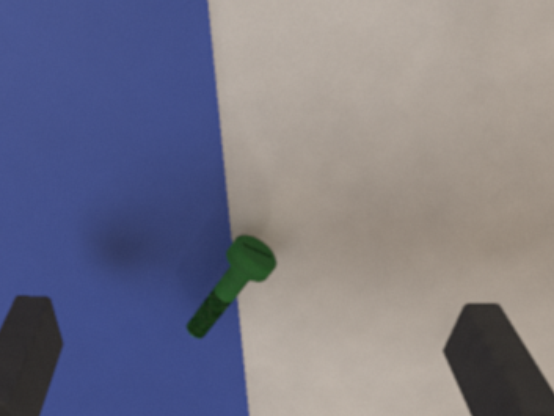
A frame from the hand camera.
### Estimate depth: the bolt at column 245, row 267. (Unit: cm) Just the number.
14.4

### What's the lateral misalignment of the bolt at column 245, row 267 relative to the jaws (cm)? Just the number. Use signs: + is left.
0.2

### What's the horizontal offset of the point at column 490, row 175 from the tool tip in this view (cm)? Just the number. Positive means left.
-6.8

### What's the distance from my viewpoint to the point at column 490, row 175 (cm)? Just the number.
14.1

